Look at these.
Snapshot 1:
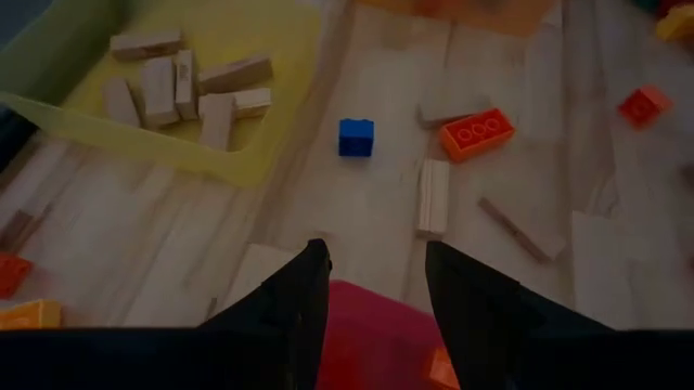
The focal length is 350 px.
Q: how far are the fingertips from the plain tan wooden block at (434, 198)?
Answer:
21 cm
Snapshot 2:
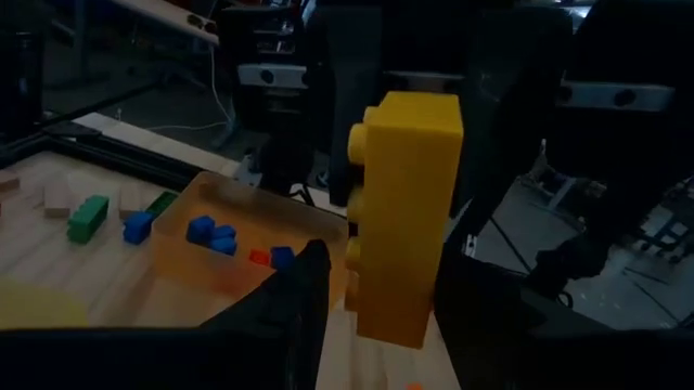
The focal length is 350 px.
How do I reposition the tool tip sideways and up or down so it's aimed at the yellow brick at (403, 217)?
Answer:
0 cm to the right, 2 cm up
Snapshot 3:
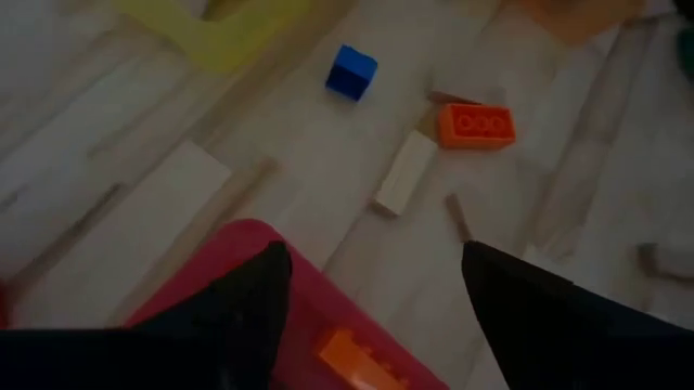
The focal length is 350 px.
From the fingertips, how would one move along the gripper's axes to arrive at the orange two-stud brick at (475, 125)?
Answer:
10 cm to the right, 1 cm up, 20 cm forward
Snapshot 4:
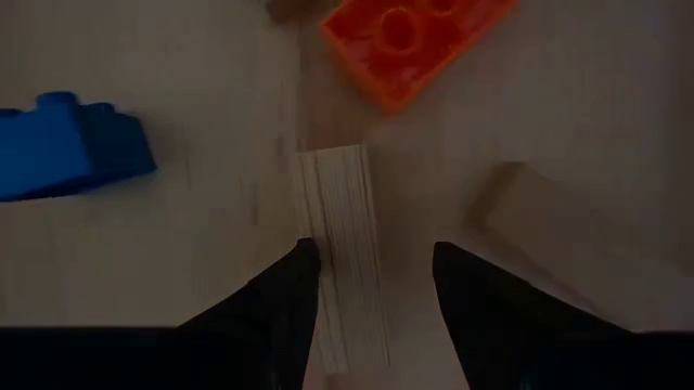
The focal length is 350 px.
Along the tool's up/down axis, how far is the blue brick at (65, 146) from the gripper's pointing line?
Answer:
4 cm up
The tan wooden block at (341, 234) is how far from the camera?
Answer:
11 cm
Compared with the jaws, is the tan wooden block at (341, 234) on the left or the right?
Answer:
Left
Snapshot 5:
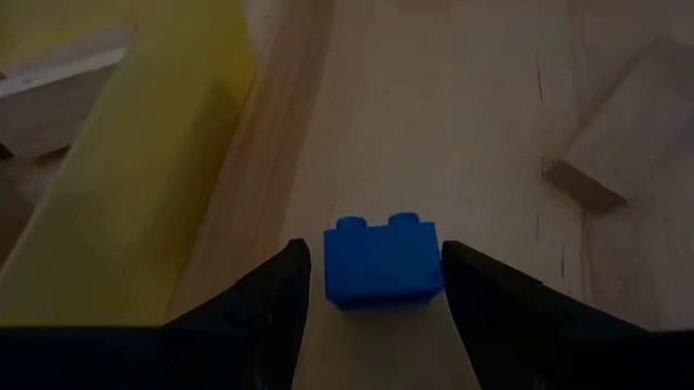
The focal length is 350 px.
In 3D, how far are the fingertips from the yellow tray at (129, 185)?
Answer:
8 cm
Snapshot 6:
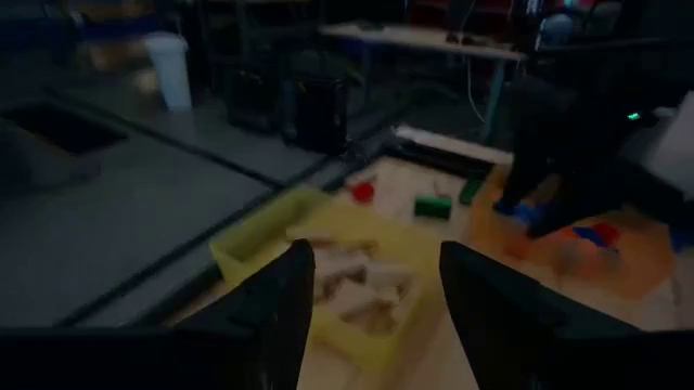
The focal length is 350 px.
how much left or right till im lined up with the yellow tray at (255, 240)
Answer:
15 cm to the left
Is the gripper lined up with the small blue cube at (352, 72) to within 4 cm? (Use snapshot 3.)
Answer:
Nope
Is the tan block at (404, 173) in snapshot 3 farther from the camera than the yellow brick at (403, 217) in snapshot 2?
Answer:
Yep
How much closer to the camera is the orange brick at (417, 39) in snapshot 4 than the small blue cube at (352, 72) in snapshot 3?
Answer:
17 cm
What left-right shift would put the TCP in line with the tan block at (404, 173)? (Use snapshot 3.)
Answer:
3 cm to the right
